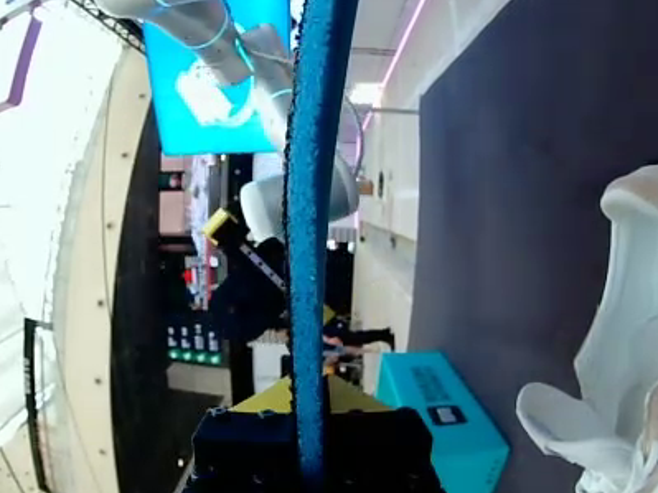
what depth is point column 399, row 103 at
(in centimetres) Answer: 429.8 centimetres
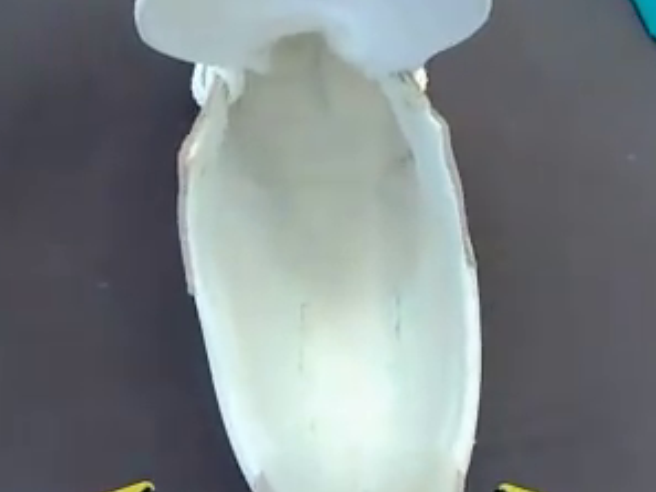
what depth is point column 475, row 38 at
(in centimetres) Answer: 26.7 centimetres
